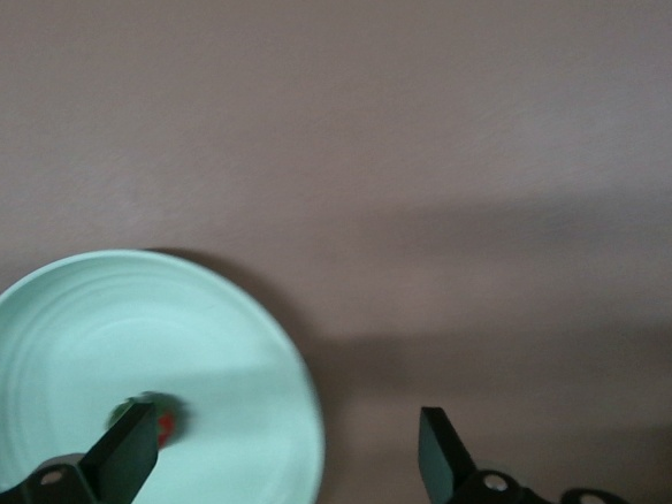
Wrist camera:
Prompt: The plate at pixel (221,361), left of the hand or right of it? Answer in a sentence.
Response: Pretty sure it's left.

Prompt: How far does the TCP still need to travel forward to reach the level of the plate at pixel (221,361)? Tell me briefly.
Response: 79 mm from the fingertips.

